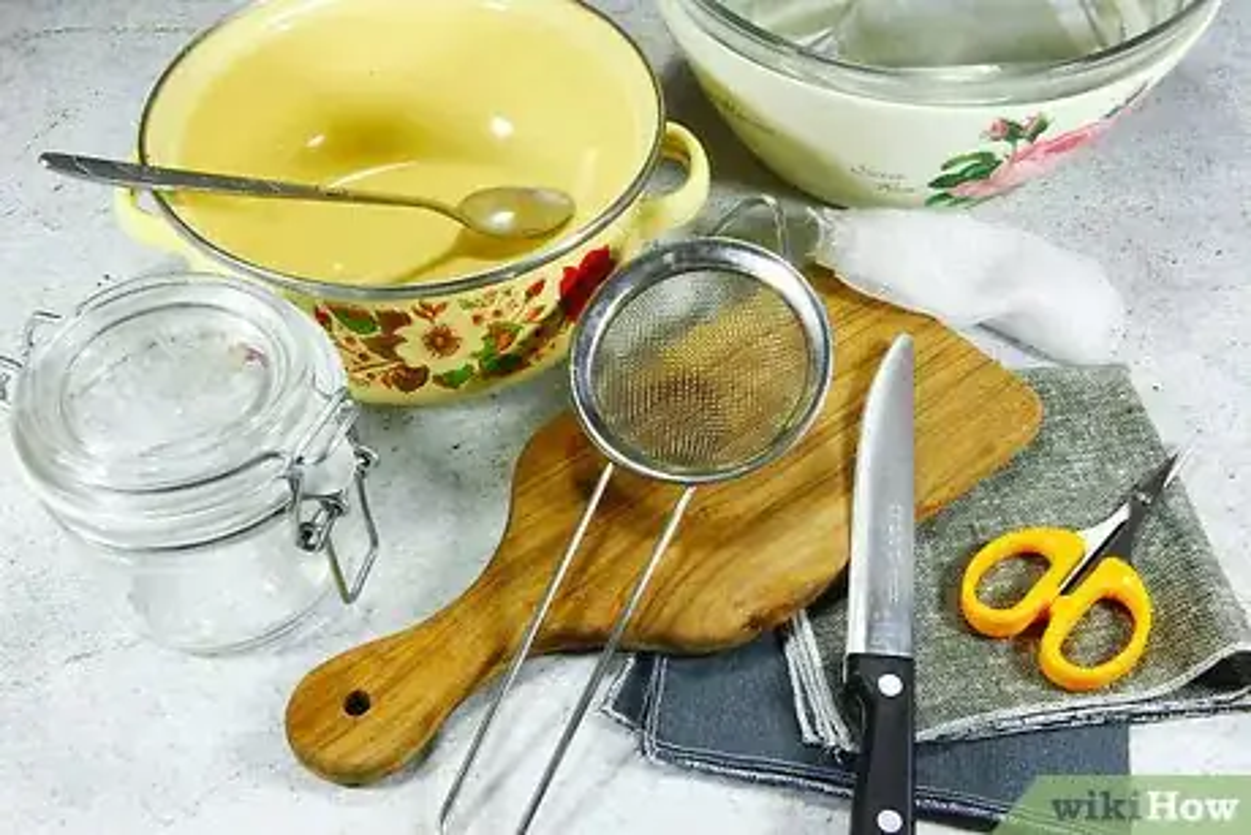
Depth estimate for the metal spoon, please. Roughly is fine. About 852 mm.
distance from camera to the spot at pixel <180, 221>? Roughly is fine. About 777 mm.
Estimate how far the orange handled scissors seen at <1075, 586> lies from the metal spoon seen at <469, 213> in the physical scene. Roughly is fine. About 245 mm.
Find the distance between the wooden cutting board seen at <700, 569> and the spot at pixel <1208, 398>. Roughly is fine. About 198 mm.
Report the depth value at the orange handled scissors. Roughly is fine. About 756 mm.
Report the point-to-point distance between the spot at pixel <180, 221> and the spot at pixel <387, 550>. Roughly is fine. About 123 mm.
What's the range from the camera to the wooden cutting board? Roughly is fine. About 764 mm.
